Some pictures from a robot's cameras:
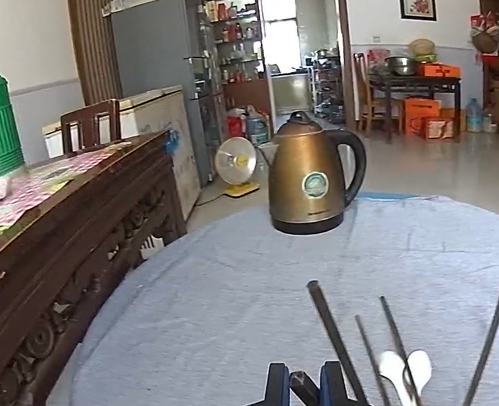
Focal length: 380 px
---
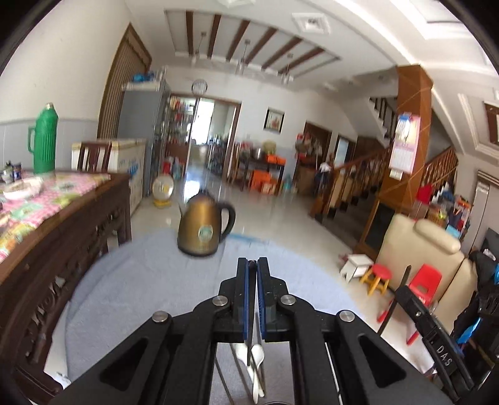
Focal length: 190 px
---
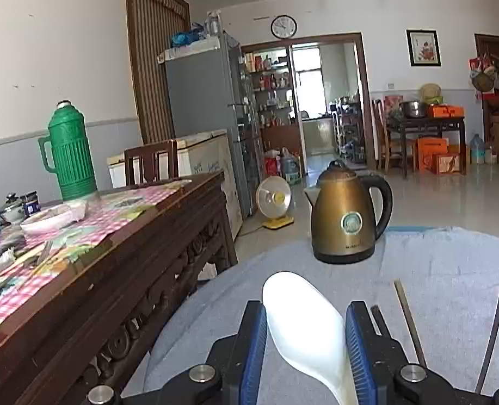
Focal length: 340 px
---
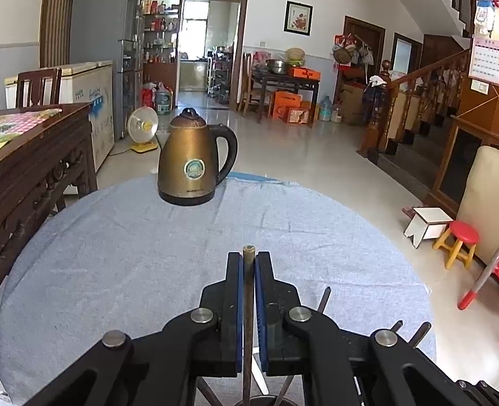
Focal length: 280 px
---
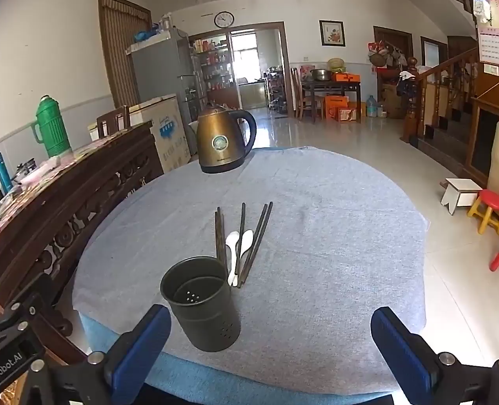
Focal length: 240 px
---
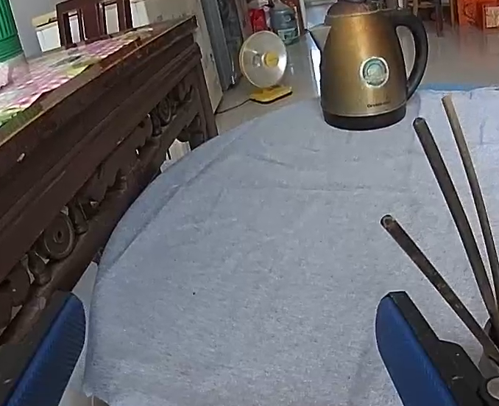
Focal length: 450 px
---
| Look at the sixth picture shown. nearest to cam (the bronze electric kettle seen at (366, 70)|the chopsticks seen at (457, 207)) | chopsticks |
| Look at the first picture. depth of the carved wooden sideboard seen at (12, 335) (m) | 0.39 |
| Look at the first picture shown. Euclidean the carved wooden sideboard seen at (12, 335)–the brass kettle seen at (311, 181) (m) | 0.56 |
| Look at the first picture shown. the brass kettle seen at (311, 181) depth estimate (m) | 0.70 |
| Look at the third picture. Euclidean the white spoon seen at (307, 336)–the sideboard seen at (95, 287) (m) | 0.44 |
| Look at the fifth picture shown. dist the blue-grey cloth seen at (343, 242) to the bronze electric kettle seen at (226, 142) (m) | 0.52 |
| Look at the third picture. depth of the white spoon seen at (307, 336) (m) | 0.10 |
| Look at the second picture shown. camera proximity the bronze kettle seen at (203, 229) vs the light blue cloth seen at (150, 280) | light blue cloth |
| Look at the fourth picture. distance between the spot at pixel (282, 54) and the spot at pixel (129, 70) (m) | 2.66 |
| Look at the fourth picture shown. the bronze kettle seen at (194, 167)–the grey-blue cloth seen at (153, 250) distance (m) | 0.22 |
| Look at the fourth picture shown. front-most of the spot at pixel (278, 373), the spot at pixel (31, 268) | spot at pixel (278, 373) |
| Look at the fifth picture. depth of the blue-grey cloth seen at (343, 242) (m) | 0.41 |
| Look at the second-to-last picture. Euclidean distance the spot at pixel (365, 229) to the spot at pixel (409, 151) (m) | 2.74 |
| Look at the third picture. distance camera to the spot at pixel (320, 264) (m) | 0.77 |
